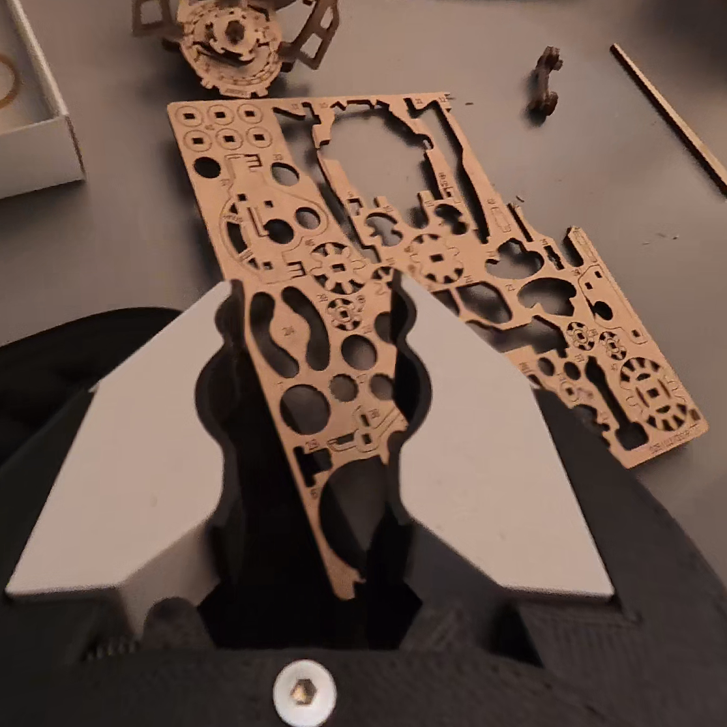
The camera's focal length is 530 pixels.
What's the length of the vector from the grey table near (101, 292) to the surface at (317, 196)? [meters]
Taking depth into account, the grey table near (101, 292) and the surface at (317, 196) are 0.086 m apart.
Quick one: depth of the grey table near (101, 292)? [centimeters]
In camera coordinates, the grey table near (101, 292) has a depth of 17.3 cm.
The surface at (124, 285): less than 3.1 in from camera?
No
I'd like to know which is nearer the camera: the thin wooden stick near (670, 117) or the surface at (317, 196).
Looking at the thin wooden stick near (670, 117) and the surface at (317, 196), what sits nearer the lens is the surface at (317, 196).
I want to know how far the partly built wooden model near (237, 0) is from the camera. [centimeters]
Relative to the camera, the partly built wooden model near (237, 0) sits at a depth of 20.7 cm.
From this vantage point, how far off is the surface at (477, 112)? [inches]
The distance between the lens and the surface at (477, 112) is 9.9 in.
